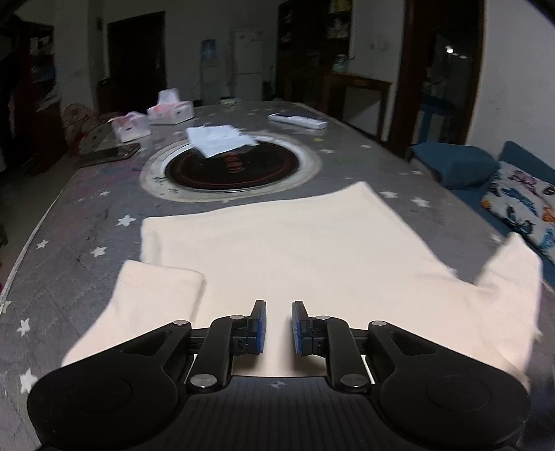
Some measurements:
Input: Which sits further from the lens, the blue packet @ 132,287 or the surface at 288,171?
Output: I don't see any blue packet in this image.
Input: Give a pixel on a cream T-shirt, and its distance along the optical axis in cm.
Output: 288,250, 23.6 cm
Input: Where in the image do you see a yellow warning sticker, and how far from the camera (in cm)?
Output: I don't see a yellow warning sticker.
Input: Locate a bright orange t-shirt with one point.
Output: This image doesn't seem to have a bright orange t-shirt in it.
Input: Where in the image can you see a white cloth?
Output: 219,139
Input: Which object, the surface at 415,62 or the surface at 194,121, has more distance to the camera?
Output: Farther: the surface at 415,62
